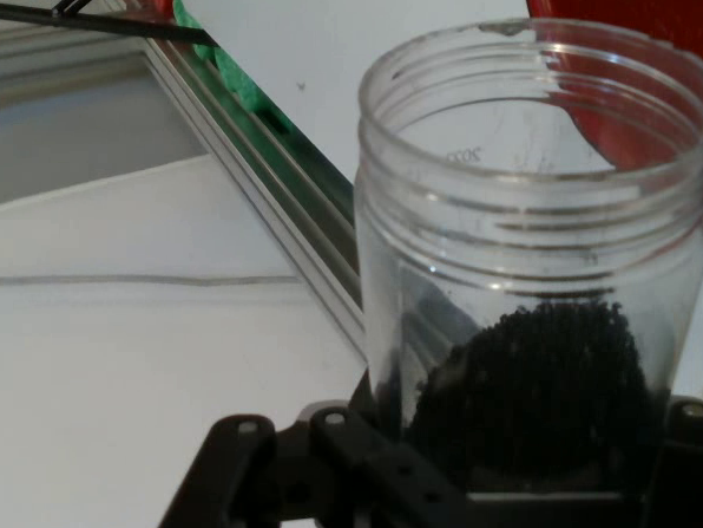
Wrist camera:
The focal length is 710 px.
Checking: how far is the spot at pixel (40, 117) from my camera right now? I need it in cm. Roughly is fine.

95

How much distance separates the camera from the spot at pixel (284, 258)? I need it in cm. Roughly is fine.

75

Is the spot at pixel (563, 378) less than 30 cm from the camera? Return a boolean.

True

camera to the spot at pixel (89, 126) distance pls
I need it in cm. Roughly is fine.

94

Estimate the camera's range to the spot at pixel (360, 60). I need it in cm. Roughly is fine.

45

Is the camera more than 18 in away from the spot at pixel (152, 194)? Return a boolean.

True

